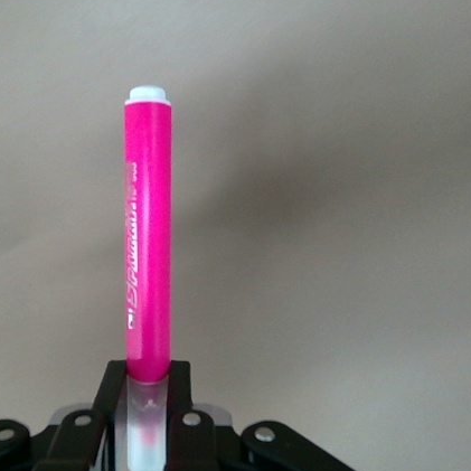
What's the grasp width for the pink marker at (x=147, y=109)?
0.6in
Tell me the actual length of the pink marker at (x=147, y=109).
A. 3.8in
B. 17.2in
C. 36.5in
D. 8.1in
A. 3.8in
